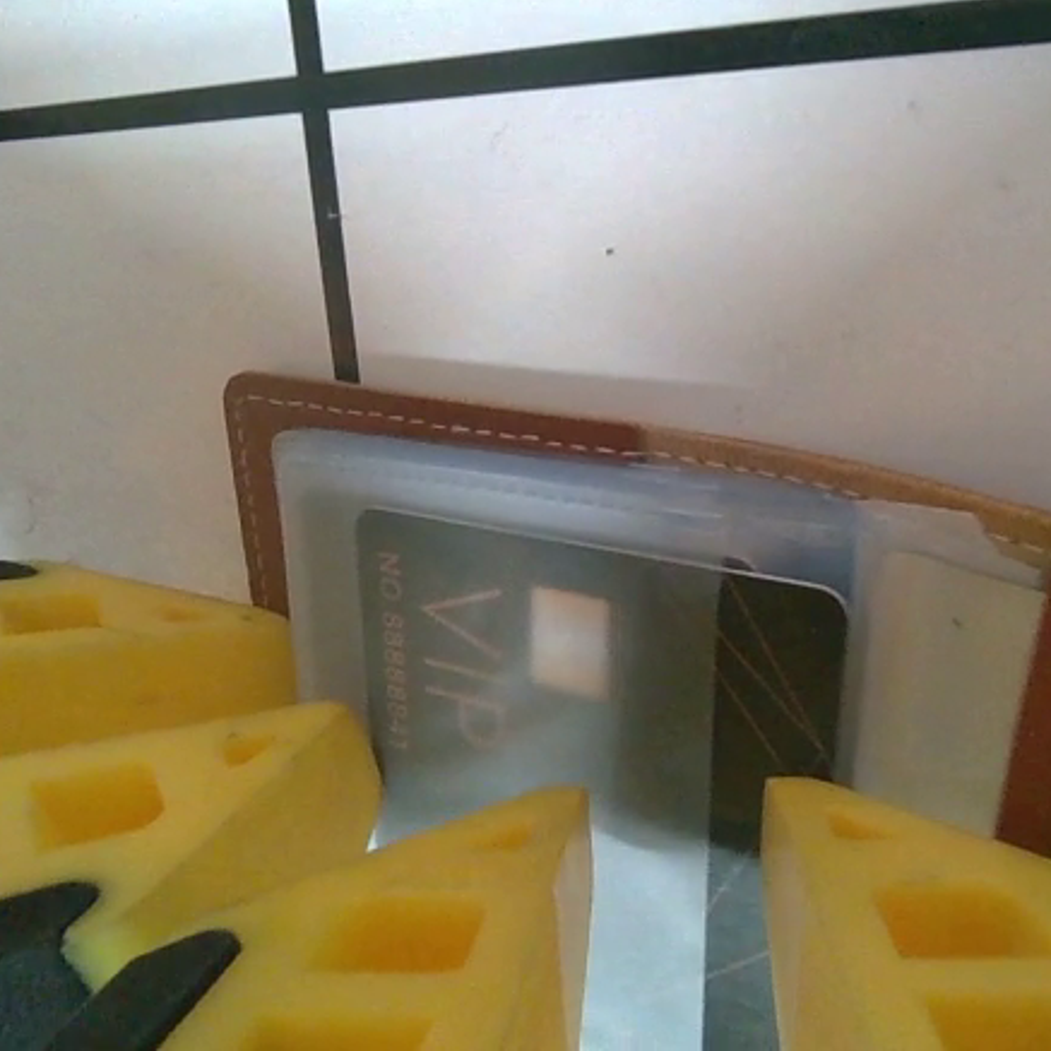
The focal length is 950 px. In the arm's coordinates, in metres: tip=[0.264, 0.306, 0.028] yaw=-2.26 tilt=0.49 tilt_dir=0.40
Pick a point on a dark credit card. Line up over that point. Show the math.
Dark credit card: at (609, 655)
Where the gripper would land: (704, 798)
Error right in the image ≈ -0.010 m
Error up in the image ≈ 0.015 m
Image right, in the arm's axes = (cos(yaw), sin(yaw)) = (cos(-2.26), sin(-2.26)) = (-0.636, -0.772)
Image up, in the arm's axes = (-sin(yaw), cos(yaw)) = (0.772, -0.636)
Move = error right * image right + error up * image up = -0.010 * (-0.636, -0.772) + 0.015 * (0.772, -0.636) = (0.018, -0.002) m
Target = tip + move = (0.264, 0.306) + (0.018, -0.002) = (0.282, 0.304) m
Distance to move = sqrt(0.018^2 + (-0.002)^2) = 0.018 m
Lined up before the move (within 0.02 m)? 0.018 < 0.02, so yes
